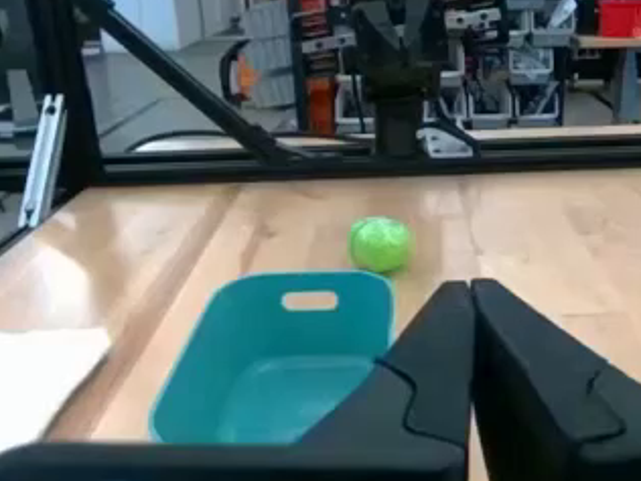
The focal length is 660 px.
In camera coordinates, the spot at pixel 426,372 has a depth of 7.1 cm.
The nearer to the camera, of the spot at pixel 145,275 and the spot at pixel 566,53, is the spot at pixel 145,275.
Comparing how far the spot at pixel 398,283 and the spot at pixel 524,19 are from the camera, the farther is the spot at pixel 524,19.
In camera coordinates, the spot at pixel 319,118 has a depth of 265.2 cm.
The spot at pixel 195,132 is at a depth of 86.9 cm.
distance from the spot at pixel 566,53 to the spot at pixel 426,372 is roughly 221.6 cm
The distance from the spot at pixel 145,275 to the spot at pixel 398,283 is 20.2 cm.
